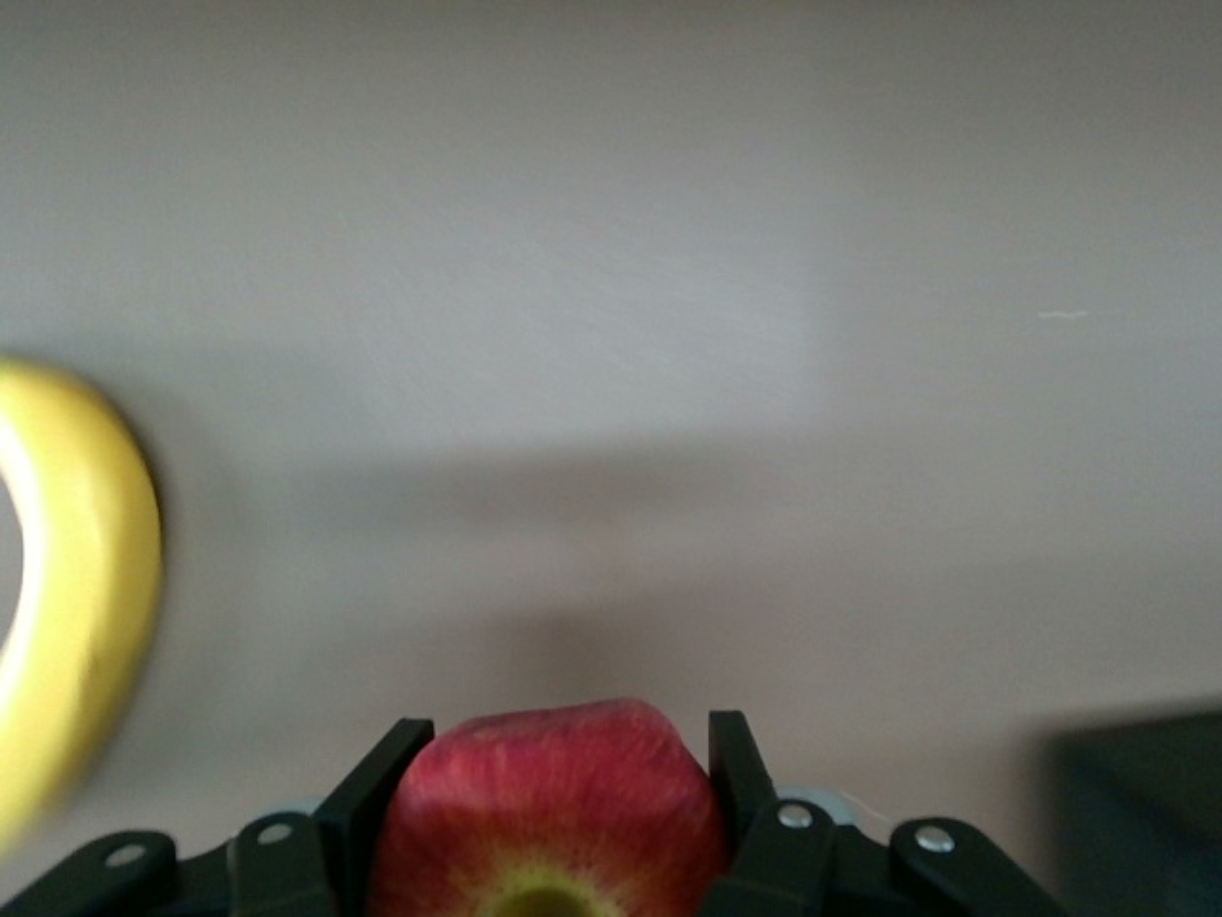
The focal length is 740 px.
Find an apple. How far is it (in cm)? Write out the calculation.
Position in the image: (579, 810)
Edges: (390, 808), (716, 808)
Apparent size = 716 - 390 = 326 px
True size: about 5.6 cm
Depth = focal length * true size / apparent size = 740 * 5.6 / 326 = 12.7 cm
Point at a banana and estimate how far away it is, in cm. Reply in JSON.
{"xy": [73, 472], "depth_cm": 26.4}
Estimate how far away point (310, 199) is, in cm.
28.8
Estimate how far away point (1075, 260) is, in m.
0.304
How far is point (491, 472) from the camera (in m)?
0.301
